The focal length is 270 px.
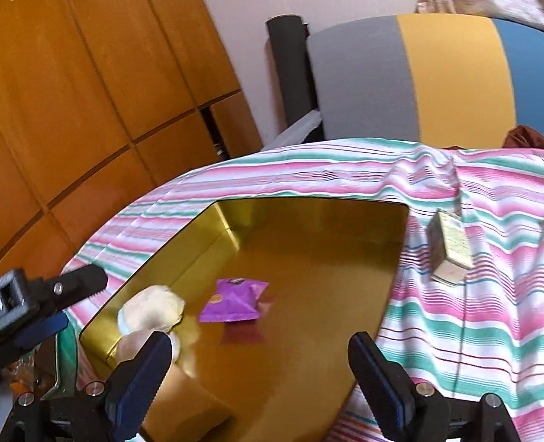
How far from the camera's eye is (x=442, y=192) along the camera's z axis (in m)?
0.301

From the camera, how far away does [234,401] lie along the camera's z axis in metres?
0.175

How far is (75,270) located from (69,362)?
0.301 m

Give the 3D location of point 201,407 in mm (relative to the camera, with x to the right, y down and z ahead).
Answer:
(-47, 123, 142)

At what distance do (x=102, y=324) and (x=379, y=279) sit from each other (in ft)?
1.022

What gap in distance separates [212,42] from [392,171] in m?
1.251

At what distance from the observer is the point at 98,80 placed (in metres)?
0.689

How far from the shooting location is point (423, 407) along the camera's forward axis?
0.194ft

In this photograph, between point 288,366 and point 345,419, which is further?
point 288,366

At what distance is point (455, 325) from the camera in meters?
0.164

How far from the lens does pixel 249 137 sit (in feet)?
4.637

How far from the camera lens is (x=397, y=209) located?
0.801 feet

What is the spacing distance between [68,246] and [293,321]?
0.769 meters

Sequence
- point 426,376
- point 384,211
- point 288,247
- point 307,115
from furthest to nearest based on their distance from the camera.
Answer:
point 307,115, point 288,247, point 384,211, point 426,376

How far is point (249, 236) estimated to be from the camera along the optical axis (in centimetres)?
37.3

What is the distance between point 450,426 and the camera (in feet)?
0.159

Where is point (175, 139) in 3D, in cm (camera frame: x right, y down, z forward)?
(-38.6, -34.6, 101.0)

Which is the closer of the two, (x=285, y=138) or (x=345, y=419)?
(x=345, y=419)

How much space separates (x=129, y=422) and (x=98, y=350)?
0.263 metres

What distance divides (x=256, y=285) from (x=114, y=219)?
2.105ft

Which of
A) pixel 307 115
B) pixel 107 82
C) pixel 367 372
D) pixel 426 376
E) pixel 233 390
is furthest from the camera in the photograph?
pixel 307 115

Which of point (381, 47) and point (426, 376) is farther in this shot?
point (381, 47)

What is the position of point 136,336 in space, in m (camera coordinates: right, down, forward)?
(-0.133, 0.109, 0.218)
